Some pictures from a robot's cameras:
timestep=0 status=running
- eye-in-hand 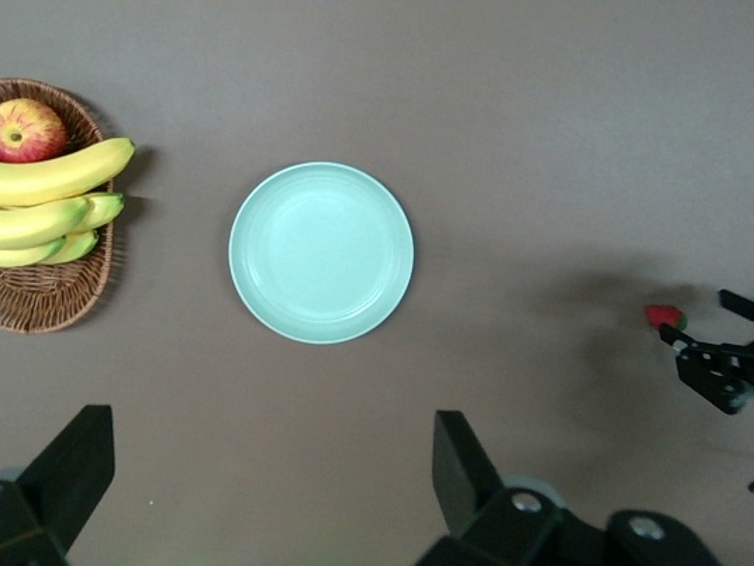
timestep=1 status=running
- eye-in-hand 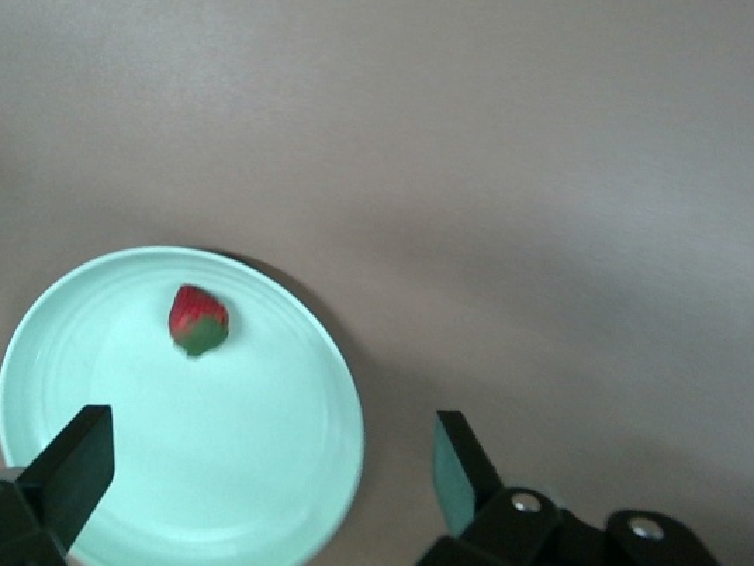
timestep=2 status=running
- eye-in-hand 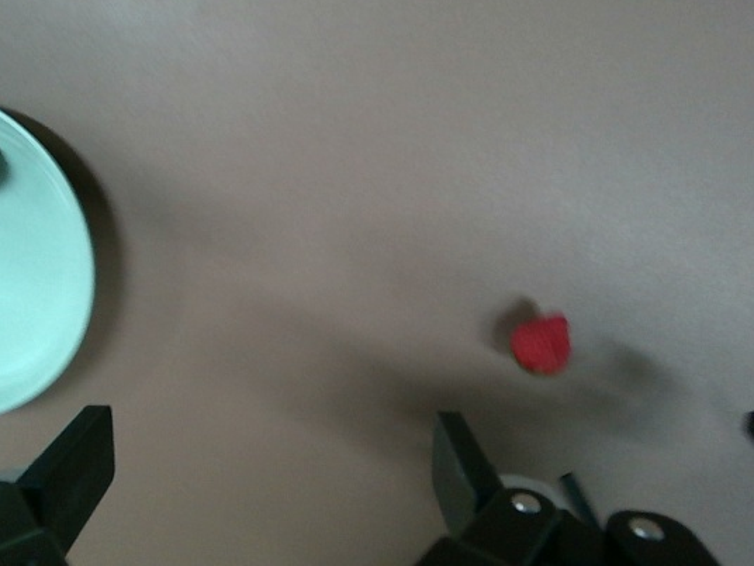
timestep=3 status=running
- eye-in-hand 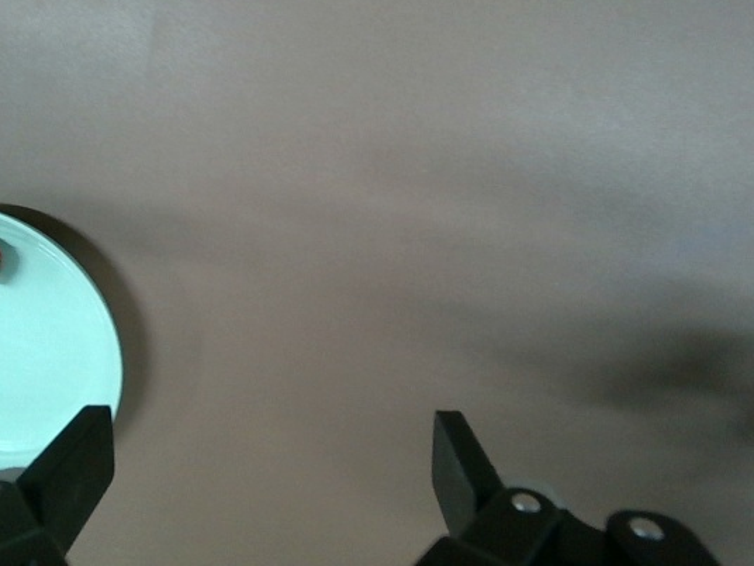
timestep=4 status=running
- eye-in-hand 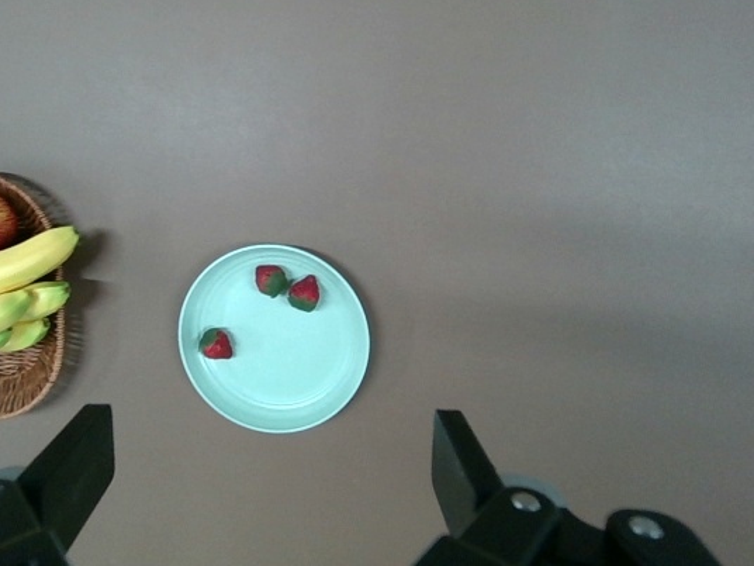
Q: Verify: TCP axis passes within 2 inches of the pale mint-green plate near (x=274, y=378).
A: No
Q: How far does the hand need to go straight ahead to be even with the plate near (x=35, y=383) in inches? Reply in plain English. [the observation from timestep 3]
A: Around 7.9 inches forward.
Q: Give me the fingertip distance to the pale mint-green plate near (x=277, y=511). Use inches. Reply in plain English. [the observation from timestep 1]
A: About 6.8 inches from the pale mint-green plate near (x=277, y=511).
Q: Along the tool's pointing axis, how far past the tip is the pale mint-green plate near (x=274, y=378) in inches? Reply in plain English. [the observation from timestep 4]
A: Approximately 16.0 inches.
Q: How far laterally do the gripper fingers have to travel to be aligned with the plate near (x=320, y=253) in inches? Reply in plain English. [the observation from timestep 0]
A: Just about 0.9 inches to the right.
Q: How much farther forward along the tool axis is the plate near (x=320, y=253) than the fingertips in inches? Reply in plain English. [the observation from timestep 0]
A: Roughly 17.6 inches ahead of the tips.
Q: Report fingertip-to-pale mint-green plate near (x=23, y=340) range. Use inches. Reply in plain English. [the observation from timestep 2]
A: I estimate 9.5 inches.
